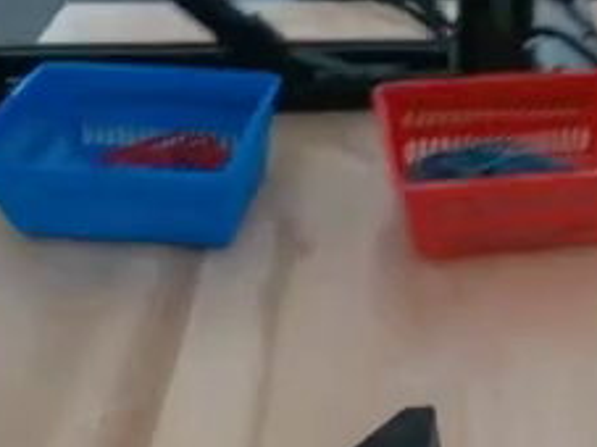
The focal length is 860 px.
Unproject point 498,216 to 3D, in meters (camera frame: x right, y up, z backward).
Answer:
(0.107, 0.004, -0.447)

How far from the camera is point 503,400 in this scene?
1.260 ft

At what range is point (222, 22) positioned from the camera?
584 millimetres

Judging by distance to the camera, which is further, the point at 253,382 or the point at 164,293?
the point at 164,293

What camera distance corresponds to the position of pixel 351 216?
0.512 m

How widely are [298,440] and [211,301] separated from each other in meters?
0.109

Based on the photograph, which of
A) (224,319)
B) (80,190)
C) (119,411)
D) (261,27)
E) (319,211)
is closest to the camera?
(119,411)

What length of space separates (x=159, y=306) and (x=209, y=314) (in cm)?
2.8

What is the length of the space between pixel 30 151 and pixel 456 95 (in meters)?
0.255

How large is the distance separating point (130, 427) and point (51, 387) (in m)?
0.050

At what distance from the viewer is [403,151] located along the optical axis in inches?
20.32

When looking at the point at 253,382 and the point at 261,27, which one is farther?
the point at 261,27

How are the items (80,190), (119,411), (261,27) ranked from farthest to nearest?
(261,27) > (80,190) > (119,411)

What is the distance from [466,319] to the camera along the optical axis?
42.9cm

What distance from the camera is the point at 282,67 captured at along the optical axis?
59.7 cm

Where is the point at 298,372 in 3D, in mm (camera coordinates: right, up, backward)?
(1, -72, -416)

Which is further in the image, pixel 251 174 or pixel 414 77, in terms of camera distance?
pixel 414 77

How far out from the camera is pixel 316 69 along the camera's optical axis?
606mm

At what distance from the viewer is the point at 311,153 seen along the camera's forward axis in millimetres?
573

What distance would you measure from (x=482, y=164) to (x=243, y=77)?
15.3 centimetres

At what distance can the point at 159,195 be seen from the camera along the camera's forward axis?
47.9cm

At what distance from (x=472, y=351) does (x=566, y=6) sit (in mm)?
292

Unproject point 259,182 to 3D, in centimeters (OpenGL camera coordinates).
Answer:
(-2.2, 2.4, -54.5)
